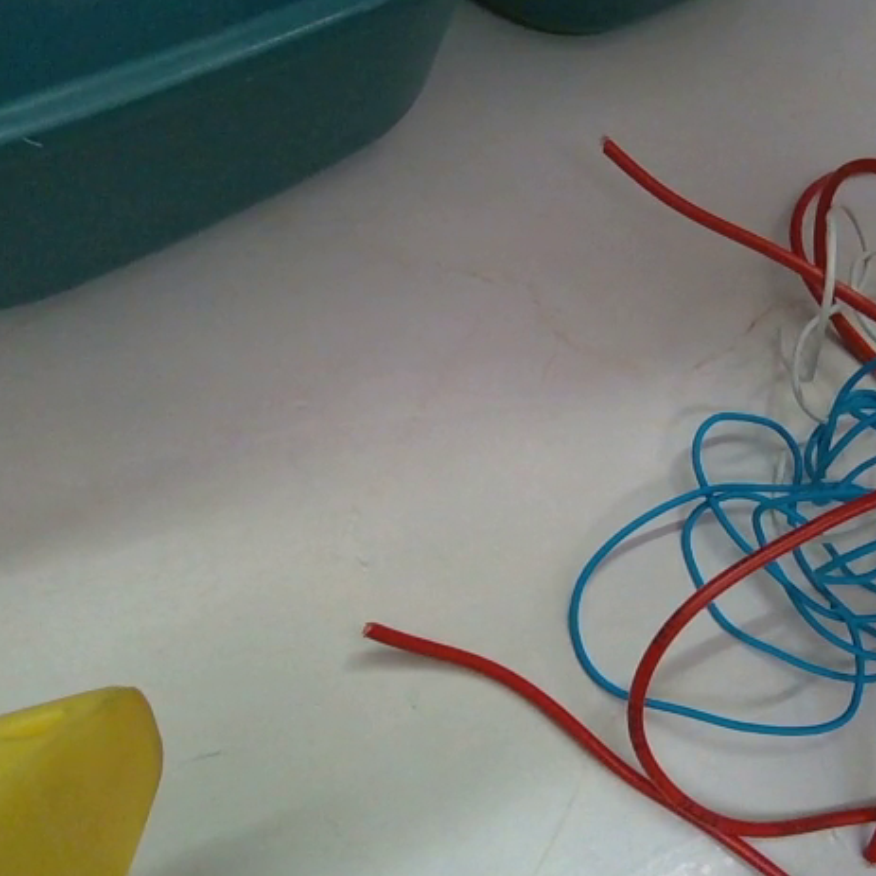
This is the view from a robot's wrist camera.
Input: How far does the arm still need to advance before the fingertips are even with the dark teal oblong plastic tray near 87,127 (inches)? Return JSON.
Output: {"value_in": 1.3}
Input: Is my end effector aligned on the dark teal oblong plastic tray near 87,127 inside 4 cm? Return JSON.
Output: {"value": false}
